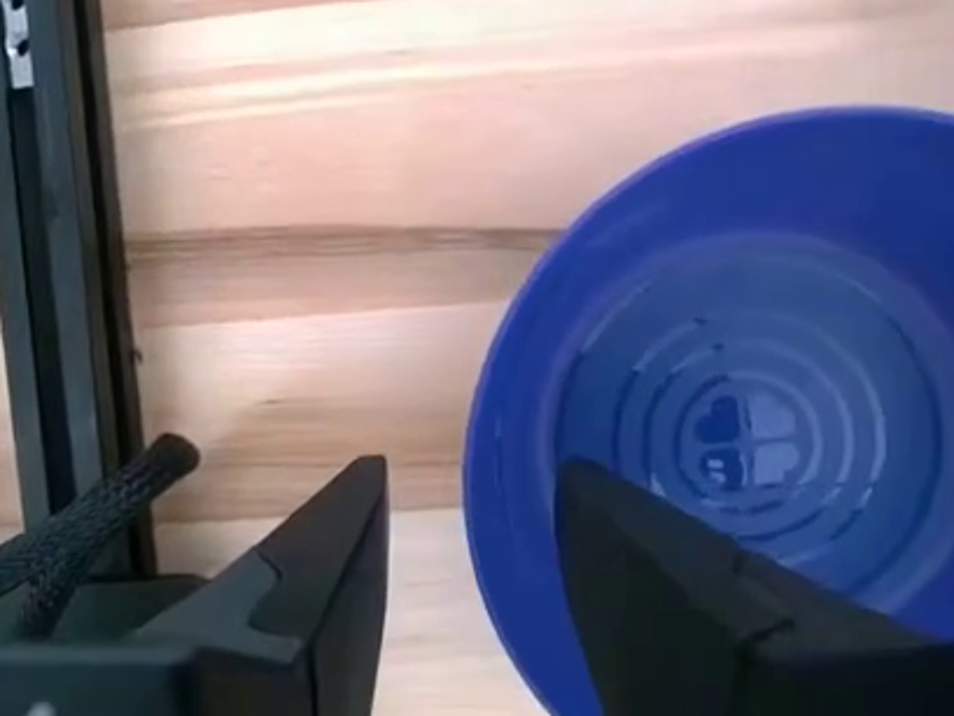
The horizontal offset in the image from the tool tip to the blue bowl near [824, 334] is seven centimetres to the right.
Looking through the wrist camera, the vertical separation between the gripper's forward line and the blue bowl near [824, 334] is one centimetre up.
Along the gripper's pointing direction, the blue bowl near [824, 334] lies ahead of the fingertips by five centimetres.
